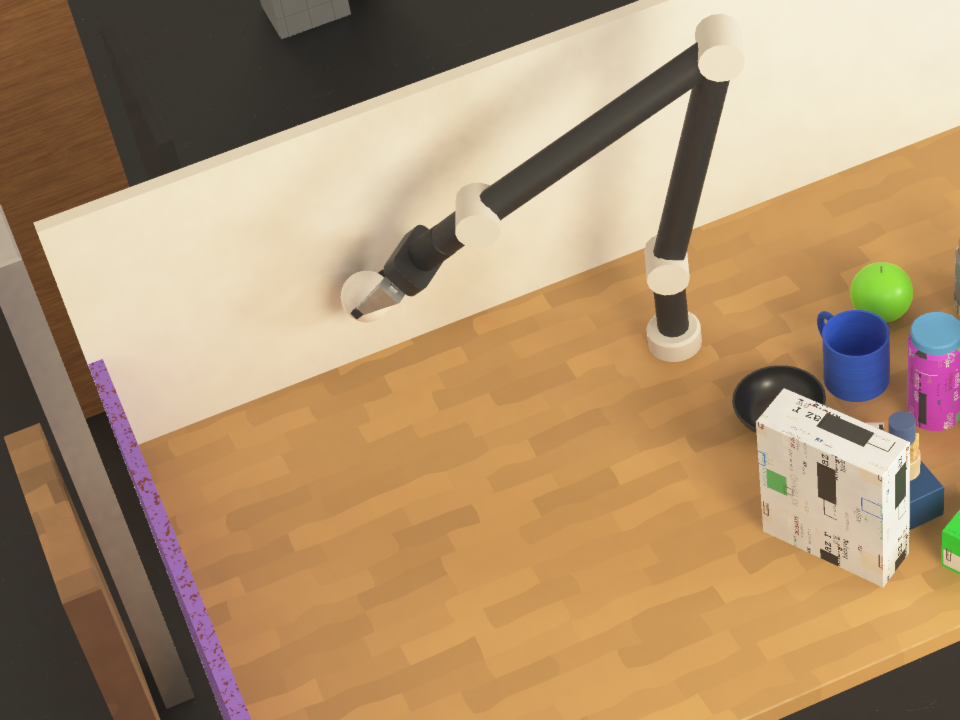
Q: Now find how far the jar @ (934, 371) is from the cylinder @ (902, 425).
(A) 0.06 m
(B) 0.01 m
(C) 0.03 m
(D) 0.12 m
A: D
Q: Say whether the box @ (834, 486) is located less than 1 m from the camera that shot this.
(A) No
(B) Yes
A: A
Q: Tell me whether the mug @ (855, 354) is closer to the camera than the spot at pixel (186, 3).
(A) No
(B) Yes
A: B
